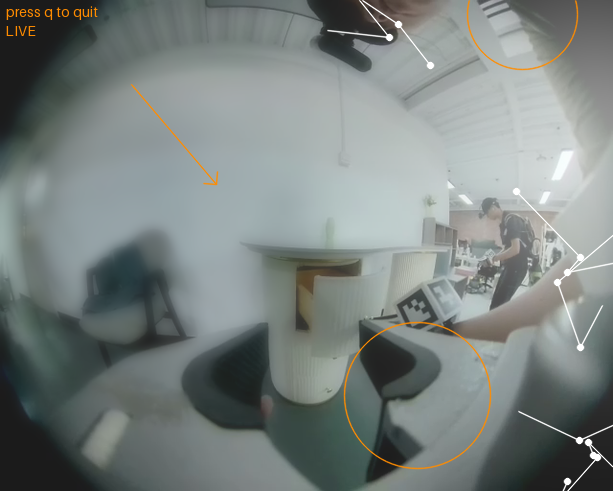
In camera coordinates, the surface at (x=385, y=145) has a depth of 946 mm.
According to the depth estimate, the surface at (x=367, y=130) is 872 mm from the camera.
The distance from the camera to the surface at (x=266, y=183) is 728 mm.
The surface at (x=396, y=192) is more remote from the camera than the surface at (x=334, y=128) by 255 mm.
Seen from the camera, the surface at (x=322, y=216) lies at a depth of 867 mm.
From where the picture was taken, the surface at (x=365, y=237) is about 1005 mm away.
